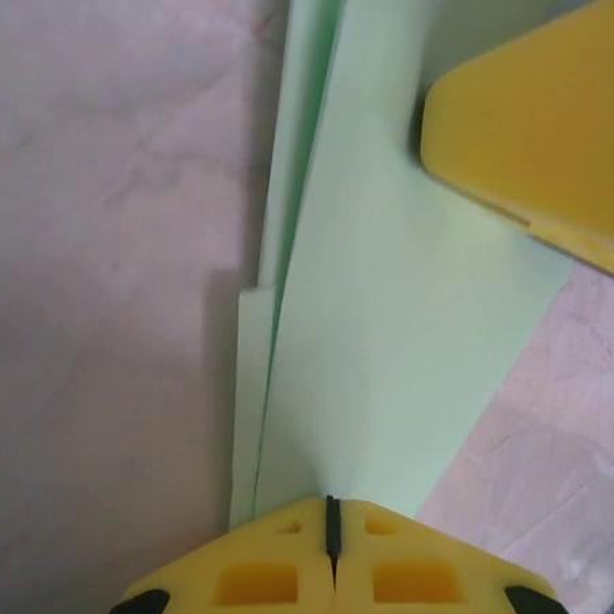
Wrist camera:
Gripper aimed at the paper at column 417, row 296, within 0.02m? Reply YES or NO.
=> NO
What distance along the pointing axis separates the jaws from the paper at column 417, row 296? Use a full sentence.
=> Moving straight along its axis, the tool tip reaches the level of the paper at column 417, row 296 after 25mm.
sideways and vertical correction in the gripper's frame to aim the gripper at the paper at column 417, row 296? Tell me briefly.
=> Shift 16mm to the right and 34mm up.
